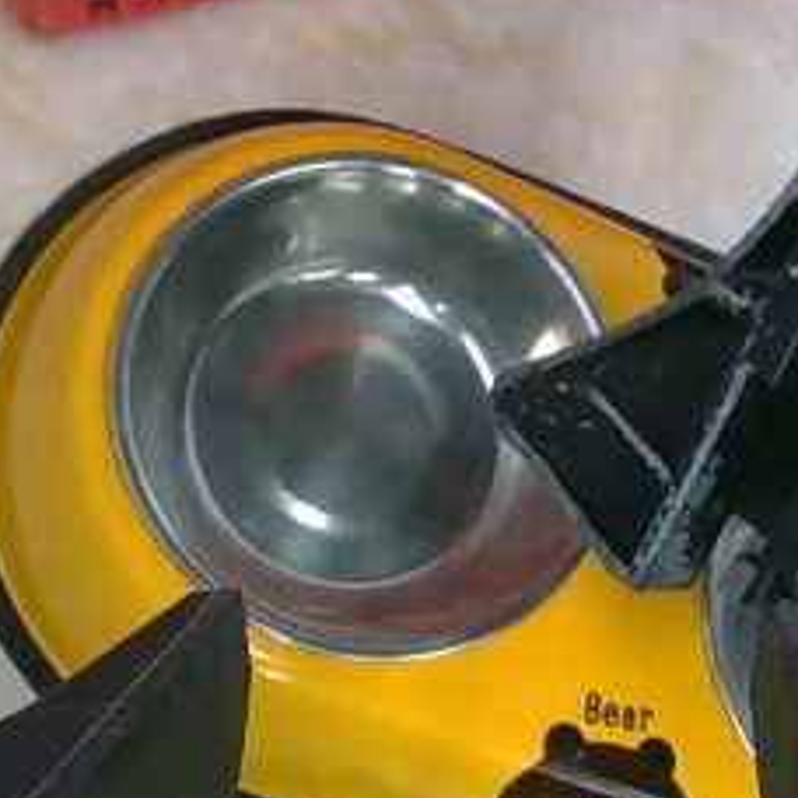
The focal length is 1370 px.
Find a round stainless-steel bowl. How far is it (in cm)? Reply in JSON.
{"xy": [320, 327], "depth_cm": 39.4}
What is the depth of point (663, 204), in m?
0.461
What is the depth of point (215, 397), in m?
0.382
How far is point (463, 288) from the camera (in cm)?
39.7
